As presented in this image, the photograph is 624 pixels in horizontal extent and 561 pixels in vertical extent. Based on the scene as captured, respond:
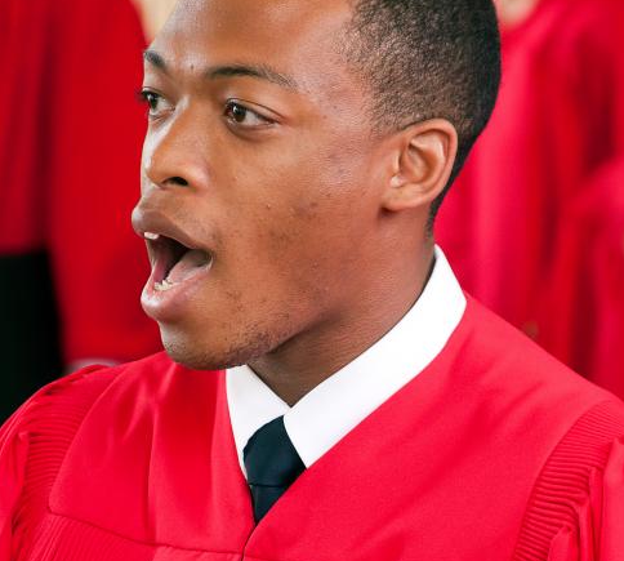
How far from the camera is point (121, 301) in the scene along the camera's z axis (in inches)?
302

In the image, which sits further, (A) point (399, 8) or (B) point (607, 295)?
(B) point (607, 295)

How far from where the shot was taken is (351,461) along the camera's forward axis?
3.12m

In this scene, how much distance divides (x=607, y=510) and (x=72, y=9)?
5.04 m

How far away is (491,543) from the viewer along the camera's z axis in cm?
297

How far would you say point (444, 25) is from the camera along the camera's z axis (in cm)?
313

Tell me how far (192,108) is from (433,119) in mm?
204

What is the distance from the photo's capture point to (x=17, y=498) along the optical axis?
338 cm

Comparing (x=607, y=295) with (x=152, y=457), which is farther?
(x=607, y=295)

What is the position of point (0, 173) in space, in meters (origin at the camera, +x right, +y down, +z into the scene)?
(-0.60, -0.21, 7.85)

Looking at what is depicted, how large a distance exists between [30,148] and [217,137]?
4.87 m

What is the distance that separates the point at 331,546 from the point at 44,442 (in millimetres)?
430

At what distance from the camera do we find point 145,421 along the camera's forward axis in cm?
341

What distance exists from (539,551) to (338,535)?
0.63ft

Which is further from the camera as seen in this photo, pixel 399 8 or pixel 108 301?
pixel 108 301

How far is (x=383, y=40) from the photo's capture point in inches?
120

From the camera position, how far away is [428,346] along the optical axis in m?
3.20

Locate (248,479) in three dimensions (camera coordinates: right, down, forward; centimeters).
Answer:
(-5, 16, 323)

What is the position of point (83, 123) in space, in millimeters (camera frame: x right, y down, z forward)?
(-432, -297, 7745)

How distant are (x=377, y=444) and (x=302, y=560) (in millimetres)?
107

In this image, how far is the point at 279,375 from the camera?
325cm
